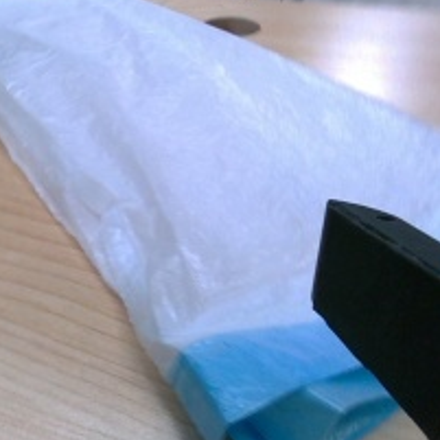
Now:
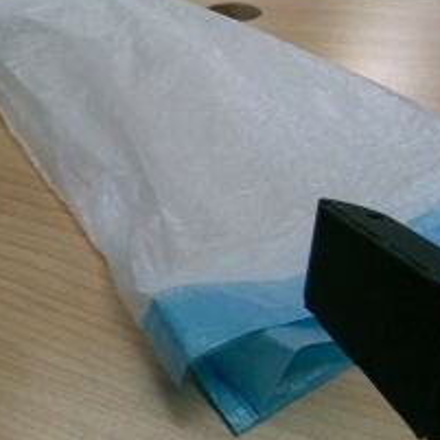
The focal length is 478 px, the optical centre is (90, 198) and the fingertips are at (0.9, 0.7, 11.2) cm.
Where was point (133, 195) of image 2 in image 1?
[147, 230]
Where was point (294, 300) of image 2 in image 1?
[329, 349]
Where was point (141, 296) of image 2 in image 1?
[166, 349]
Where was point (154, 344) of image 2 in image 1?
[183, 401]
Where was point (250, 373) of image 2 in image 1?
[291, 435]
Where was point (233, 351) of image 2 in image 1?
[272, 411]
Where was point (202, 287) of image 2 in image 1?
[231, 337]
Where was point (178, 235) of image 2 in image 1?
[197, 273]
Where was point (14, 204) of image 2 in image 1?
[20, 238]
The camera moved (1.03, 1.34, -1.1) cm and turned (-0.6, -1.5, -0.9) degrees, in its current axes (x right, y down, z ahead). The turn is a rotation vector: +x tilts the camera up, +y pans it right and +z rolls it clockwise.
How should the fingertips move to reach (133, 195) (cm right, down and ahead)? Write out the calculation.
Same point in image 1: (147, 230)
Lens distortion: small
With the camera's turn undone = (147, 230) rotated by (0.6, 1.5, 0.9) degrees = (159, 226)
Parallax in y = 226 - 195 = 31 px
Pixels from centre = 226 - 198 = 28 px
Depth = (focal length * move down - pixels from centre * move ahead) / parallax = (478 * 1.34 - 28 * (-1.1)) / 31 = (640.52 - (-30.8)) / 31 = 671.32 / 31 = 21.7 cm
Right of the camera = (x - centre x) * depth / focal length = (133 - 90) * 21.7 / 478 = 2.0 cm
Down from the camera = (y - centre y) * depth / focal length = (195 - 198) * 21.7 / 478 = -0.1 cm
From the fingertips = (right, down, depth) - fingertips = (2.0, -0.1, 21.7) - (0.9, 0.7, 11.2) = (1.1, -0.8, 10.5) cm
Between the fingers? no
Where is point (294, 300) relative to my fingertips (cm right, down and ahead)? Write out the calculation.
Same point in image 1: (329, 349)
Lens distortion: small
With the camera's turn undone = (329, 349) rotated by (0.6, 1.5, 0.9) degrees = (342, 349)
Parallax in y = 349 - 300 = 49 px
Pixels from centre = 349 - 198 = 151 px
Depth = (focal length * move down - pixels from centre * move ahead) / parallax = (478 * 1.34 - 151 * (-1.1)) / 49 = (640.52 - (-166.1)) / 49 = 806.62 / 49 = 16.5 cm
Right of the camera = (x - centre x) * depth / focal length = (294 - 90) * 16.5 / 478 = 7.0 cm
Down from the camera = (y - centre y) * depth / focal length = (300 - 198) * 16.5 / 478 = 3.5 cm
From the fingertips = (right, down, depth) - fingertips = (7.0, 3.5, 16.5) - (0.9, 0.7, 11.2) = (6.1, 2.8, 5.3) cm
Between the fingers? no
